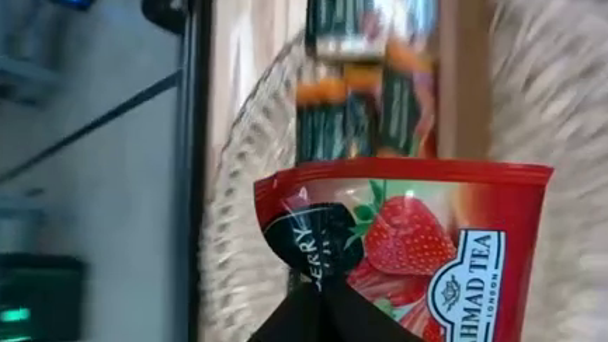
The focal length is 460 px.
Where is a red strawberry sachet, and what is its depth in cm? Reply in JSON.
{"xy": [416, 226], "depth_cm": 10.6}
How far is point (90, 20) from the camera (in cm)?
287.0
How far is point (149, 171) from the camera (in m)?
2.21
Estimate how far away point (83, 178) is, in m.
2.72
